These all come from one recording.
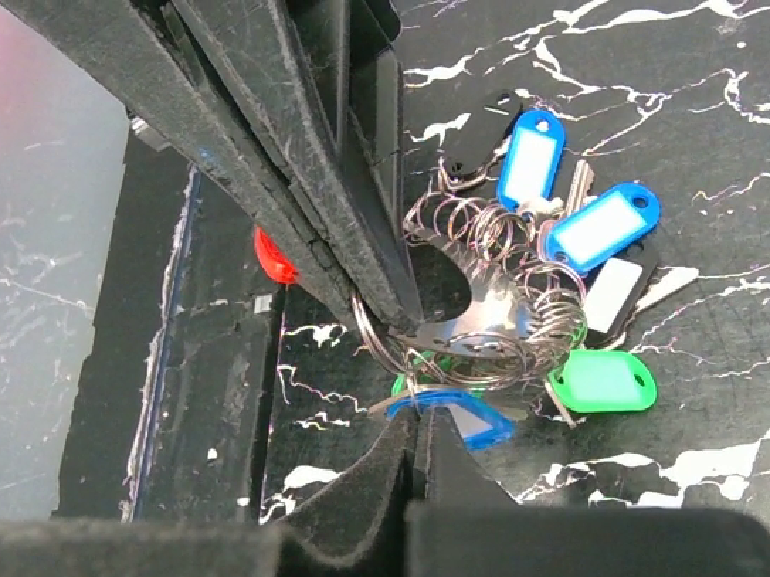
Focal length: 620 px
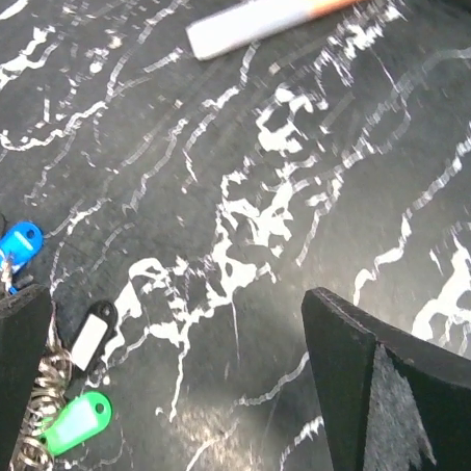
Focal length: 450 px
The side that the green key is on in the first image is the right.
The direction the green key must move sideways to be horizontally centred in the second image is right.
